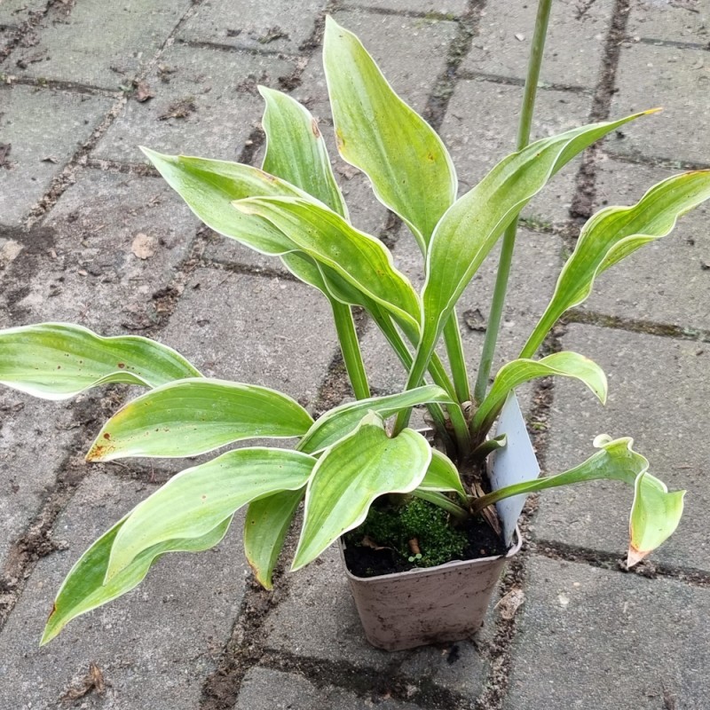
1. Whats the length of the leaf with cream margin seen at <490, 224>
approx. 176 millimeters
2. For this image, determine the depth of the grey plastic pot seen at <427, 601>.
approx. 723 millimeters
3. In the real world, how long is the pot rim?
approx. 90 millimeters
